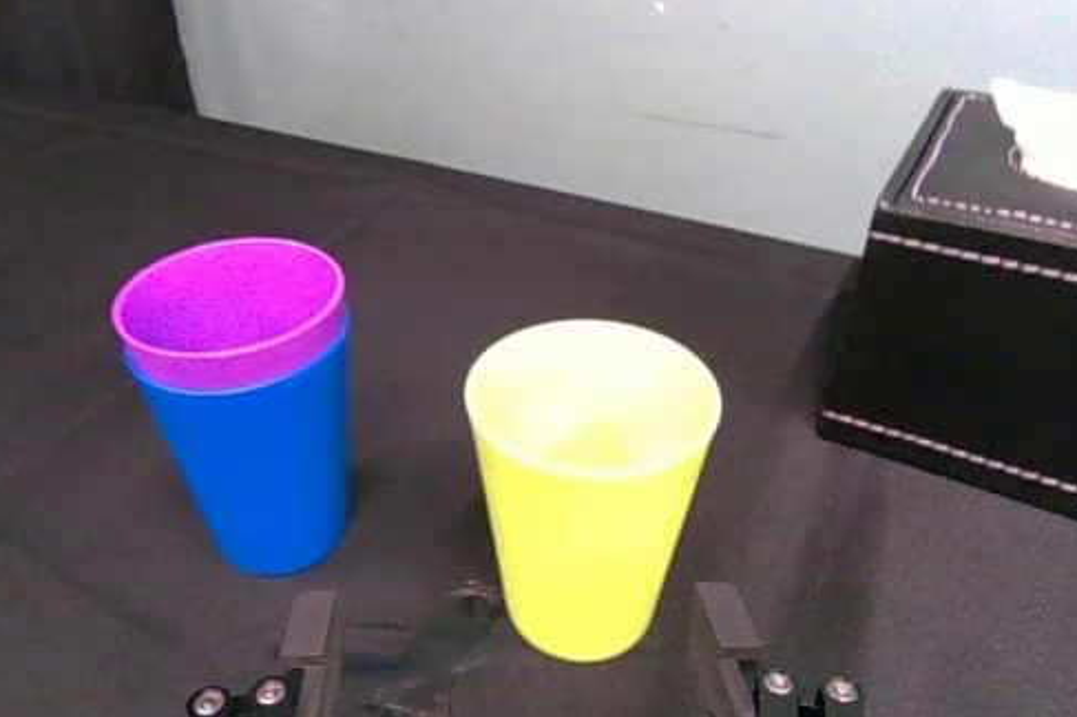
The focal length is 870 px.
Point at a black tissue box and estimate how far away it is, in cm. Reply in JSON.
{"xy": [1027, 324], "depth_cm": 26.3}
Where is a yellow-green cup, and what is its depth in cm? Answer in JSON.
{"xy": [589, 483], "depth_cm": 19.6}
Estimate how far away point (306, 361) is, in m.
0.233
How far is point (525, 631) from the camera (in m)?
0.253
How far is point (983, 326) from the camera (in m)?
0.271
